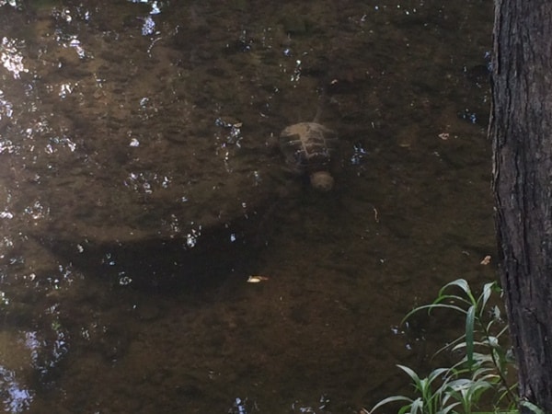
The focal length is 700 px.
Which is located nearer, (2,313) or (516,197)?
(516,197)

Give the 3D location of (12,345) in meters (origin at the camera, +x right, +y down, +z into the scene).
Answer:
(-1.26, 0.66, 3.36)

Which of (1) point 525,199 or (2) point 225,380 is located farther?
(2) point 225,380

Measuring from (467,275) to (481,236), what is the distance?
1.10ft

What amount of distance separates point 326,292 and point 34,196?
1.89 meters

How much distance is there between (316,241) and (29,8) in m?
4.04

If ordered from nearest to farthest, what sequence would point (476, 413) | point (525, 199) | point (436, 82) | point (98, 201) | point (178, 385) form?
point (525, 199), point (476, 413), point (178, 385), point (98, 201), point (436, 82)

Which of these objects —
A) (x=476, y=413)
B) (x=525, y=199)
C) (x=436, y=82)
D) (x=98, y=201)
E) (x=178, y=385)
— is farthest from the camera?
(x=436, y=82)

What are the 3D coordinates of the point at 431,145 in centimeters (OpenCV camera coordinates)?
(104, -41, 466)

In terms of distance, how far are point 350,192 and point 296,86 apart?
130cm

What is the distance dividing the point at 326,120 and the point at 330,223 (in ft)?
3.64

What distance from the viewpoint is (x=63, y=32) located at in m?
5.98

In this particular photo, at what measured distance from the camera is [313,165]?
4348mm

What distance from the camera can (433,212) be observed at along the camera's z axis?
4.10 m

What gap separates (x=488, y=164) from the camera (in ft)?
14.6

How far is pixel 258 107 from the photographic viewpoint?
504 cm

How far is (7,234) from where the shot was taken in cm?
396

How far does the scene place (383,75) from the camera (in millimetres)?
5387

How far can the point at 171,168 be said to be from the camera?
446cm

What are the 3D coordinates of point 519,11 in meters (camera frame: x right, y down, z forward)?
(0.49, -0.40, 1.42)

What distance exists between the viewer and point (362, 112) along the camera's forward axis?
500 cm

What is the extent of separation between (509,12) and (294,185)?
116 inches
